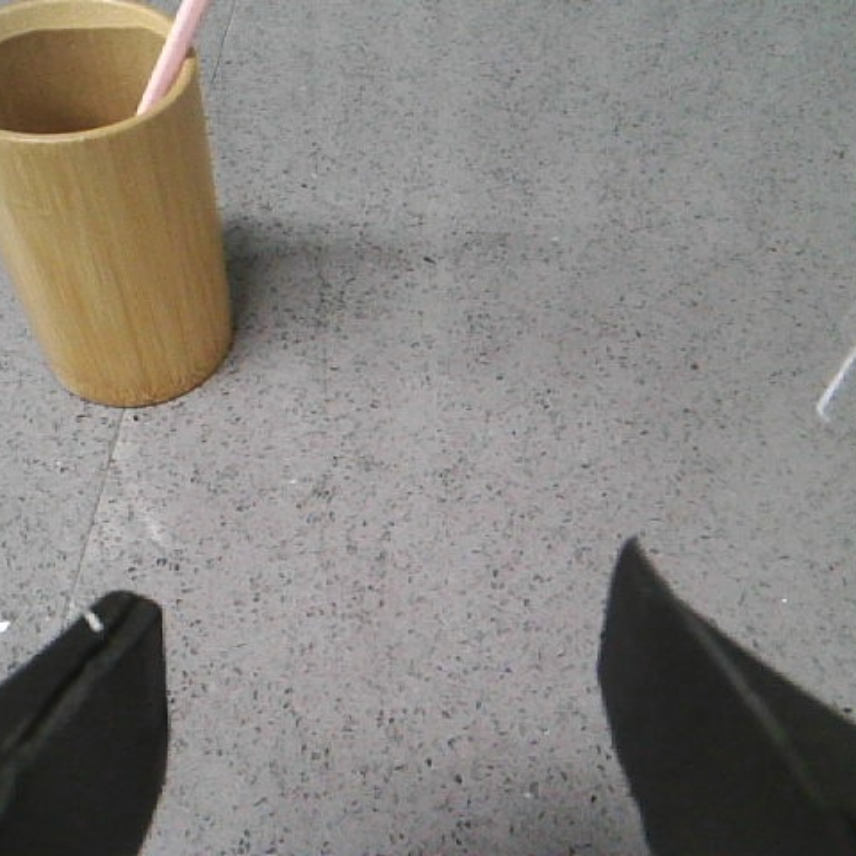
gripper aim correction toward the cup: Left: 8.6 cm, then up: 3.8 cm
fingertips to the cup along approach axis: 17.7 cm
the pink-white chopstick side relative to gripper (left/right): Left
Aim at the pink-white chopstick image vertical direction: Up
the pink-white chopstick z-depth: 27.4 cm
